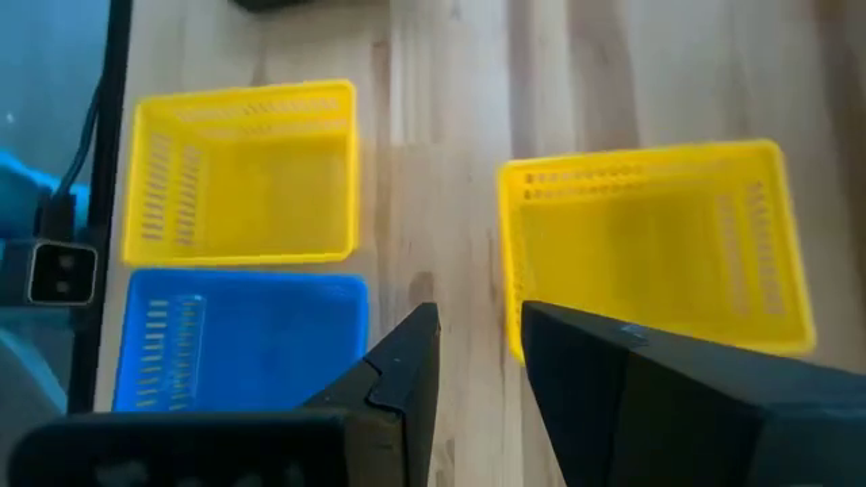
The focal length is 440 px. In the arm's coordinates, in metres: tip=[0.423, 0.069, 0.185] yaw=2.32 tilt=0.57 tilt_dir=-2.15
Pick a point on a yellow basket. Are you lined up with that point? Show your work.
Yellow basket: at (241, 190)
Spot straight below the gripper: (498, 326)
Offset right in the image ≈ -0.192 m
Offset up in the image ≈ 0.101 m
Image right, in the arm's axes = (cos(yaw), sin(yaw)) = (cos(2.32), sin(2.32)) = (-0.681, 0.732)
Image up, in the arm's axes = (-sin(yaw), cos(yaw)) = (-0.732, -0.681)
Move = offset right × image right + offset up × image up = -0.192 × (-0.681, 0.732) + 0.101 × (-0.732, -0.681) = (0.057, -0.209) m
Target = tip + move = (0.423, 0.069) + (0.057, -0.209) = (0.480, -0.140) m
Length of the move = √(0.057² + (-0.209)²) = 0.217 m
Lined up (within 0.02 m)? 0.217 ≥ 0.02, so no
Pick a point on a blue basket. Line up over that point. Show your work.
Blue basket: at (241, 338)
Spot straight below the gripper: (498, 326)
Offset right in the image ≈ -0.184 m
Offset up in the image ≈ -0.010 m
Image right, in the arm's axes = (cos(yaw), sin(yaw)) = (cos(2.32), sin(2.32)) = (-0.681, 0.732)
Image up, in the arm's axes = (-sin(yaw), cos(yaw)) = (-0.732, -0.681)
Move = offset right × image right + offset up × image up = -0.184 × (-0.681, 0.732) + (-0.010) × (-0.732, -0.681) = (0.133, -0.128) m
Target = tip + move = (0.423, 0.069) + (0.133, -0.128) = (0.556, -0.059) m
Length of the move = √(0.133² + (-0.128)²) = 0.185 m
Already lined up (within 0.02 m)? 0.185 ≥ 0.02, so no
